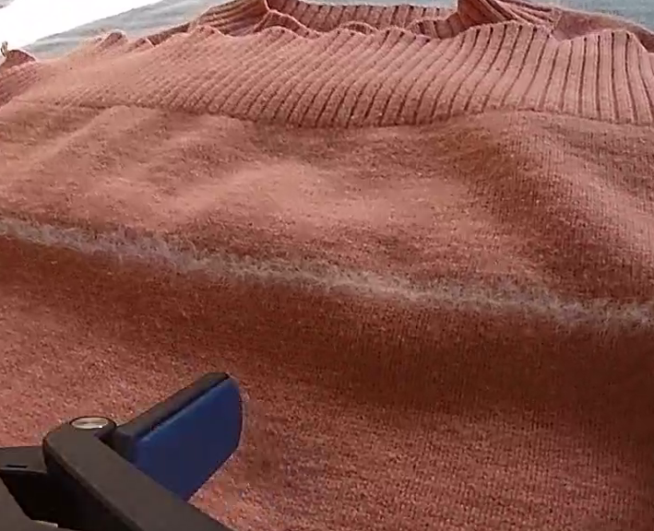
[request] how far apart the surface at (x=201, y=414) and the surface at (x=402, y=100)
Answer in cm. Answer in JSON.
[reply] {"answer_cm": 16.1}
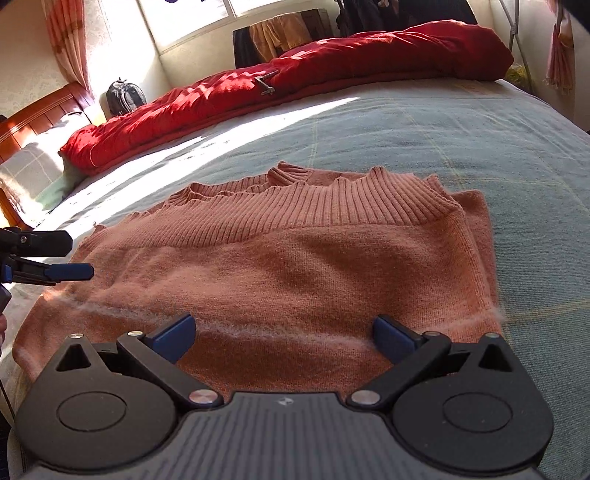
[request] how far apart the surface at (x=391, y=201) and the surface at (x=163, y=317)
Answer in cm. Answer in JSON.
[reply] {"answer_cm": 18.4}
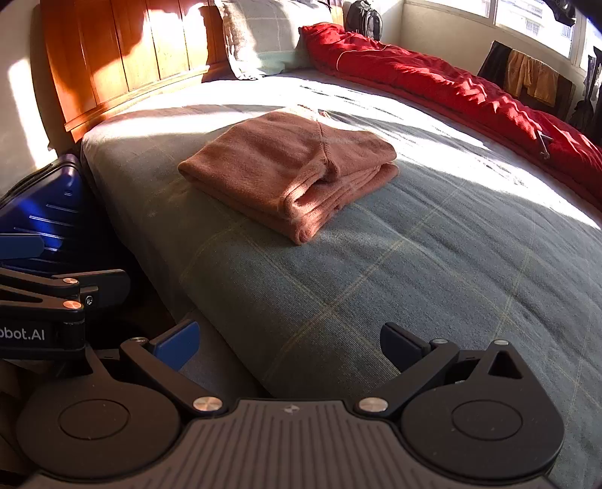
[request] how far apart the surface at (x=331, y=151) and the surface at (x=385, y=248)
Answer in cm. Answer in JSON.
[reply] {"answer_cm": 15.2}
